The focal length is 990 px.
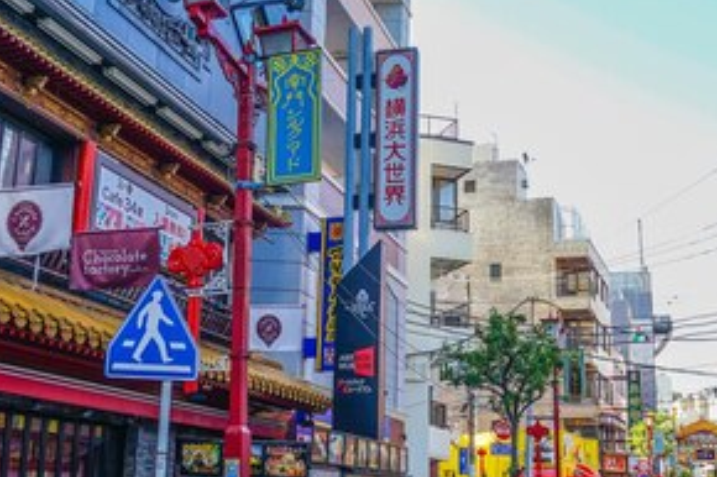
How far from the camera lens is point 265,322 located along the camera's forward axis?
1830cm

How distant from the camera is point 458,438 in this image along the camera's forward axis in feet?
177

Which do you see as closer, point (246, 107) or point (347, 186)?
point (246, 107)

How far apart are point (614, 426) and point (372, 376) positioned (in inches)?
1906

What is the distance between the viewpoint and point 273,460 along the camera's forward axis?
1618 cm

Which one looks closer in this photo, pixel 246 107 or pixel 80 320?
pixel 246 107

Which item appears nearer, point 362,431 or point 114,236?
point 114,236

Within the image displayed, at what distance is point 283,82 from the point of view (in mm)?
11295

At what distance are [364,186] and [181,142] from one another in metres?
5.53

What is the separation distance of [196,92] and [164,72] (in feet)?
4.58

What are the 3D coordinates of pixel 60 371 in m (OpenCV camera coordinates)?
(-4.11, 1.83, 13.58)

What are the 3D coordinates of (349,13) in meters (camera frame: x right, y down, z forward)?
(-0.27, -6.56, 28.64)

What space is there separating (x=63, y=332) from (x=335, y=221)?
11.3m

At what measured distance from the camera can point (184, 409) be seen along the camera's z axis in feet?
57.0

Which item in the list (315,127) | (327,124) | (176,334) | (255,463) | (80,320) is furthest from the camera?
(327,124)

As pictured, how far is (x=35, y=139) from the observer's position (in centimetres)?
1489

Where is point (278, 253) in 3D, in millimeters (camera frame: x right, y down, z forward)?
(-1898, 339, 23177)

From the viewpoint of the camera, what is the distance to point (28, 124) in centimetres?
1463

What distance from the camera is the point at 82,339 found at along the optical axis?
1249cm

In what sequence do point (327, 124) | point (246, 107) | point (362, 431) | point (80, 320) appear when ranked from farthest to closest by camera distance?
point (327, 124) → point (362, 431) → point (80, 320) → point (246, 107)

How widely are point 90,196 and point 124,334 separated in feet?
26.4

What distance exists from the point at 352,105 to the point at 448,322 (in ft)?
55.9

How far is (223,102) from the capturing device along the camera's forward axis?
20.9 m
